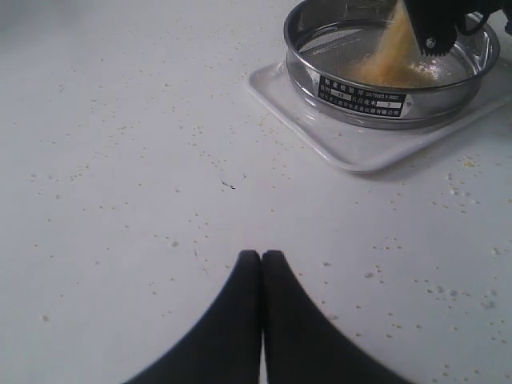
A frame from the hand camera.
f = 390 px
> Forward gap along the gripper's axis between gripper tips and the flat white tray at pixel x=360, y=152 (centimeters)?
22.4 cm or so.
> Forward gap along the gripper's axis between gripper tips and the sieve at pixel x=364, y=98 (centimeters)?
23.6 cm or so.
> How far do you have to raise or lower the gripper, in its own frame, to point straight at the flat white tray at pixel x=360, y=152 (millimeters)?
You'd move 30 mm down.
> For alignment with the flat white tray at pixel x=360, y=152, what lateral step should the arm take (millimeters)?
89 mm to the right, more or less.
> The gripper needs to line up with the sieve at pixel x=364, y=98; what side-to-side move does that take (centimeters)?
I'd say 9.1 cm to the right.
